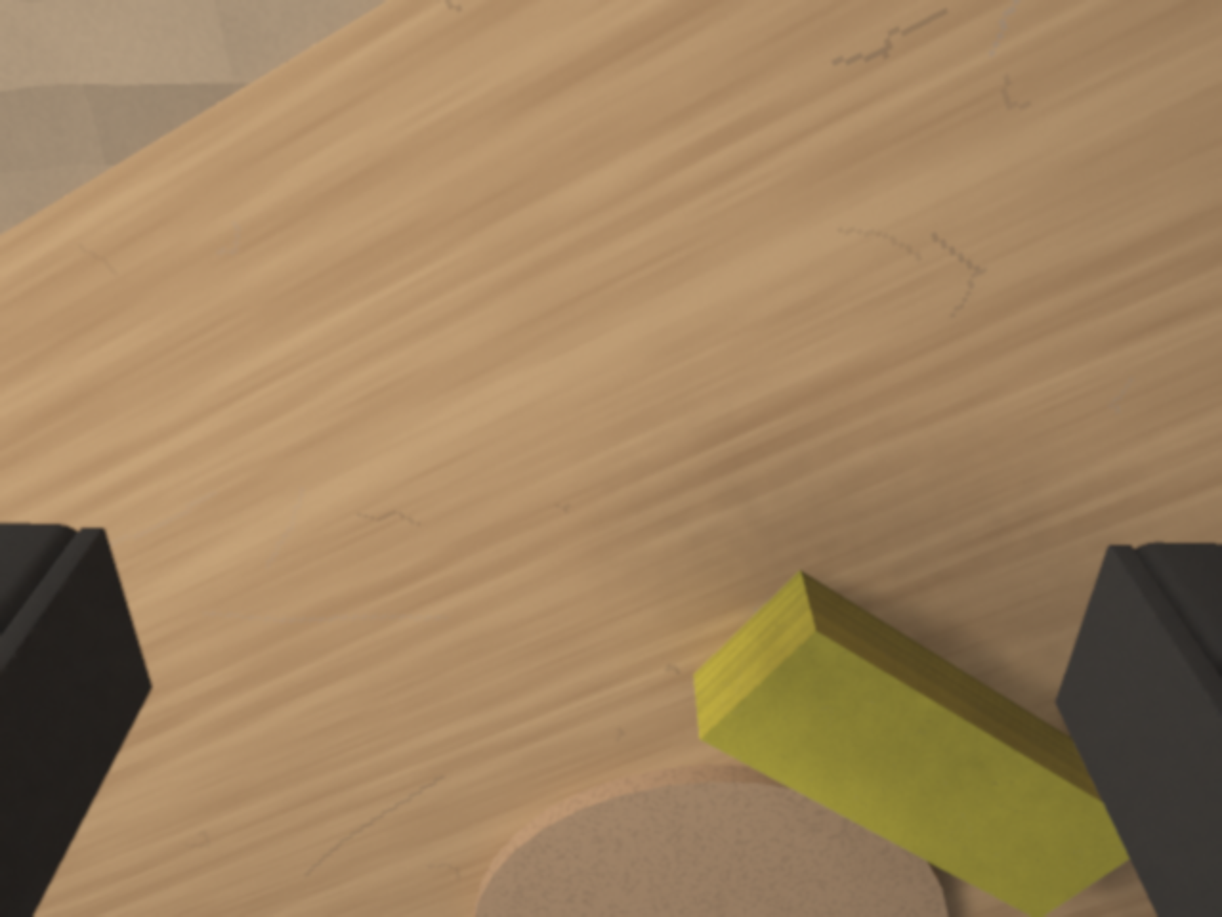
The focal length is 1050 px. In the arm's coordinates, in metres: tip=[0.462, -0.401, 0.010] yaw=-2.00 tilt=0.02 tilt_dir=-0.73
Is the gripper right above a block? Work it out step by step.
Block: at (907, 747)
Going straight down, the gripper lands at: (607, 322)
Error right in the image ≈ 0.049 m
Error up in the image ≈ -0.067 m
Image right, in the arm's axes = (cos(yaw), sin(yaw)) = (cos(-2.00), sin(-2.00)) = (-0.416, -0.909)
Image up, in the arm's axes = (-sin(yaw), cos(yaw)) = (0.909, -0.416)
Move = error right × image right + error up × image up = 0.049 × (-0.416, -0.909) + (-0.067) × (0.909, -0.416) = (-0.081, -0.017) m
Goal = tip + move = (0.462, -0.401) + (-0.081, -0.017) = (0.381, -0.418) m
Length of the move = √((-0.081)² + (-0.017)²) = 0.083 m
Lined up (within 0.02 m)? 0.083 ≥ 0.02, so no
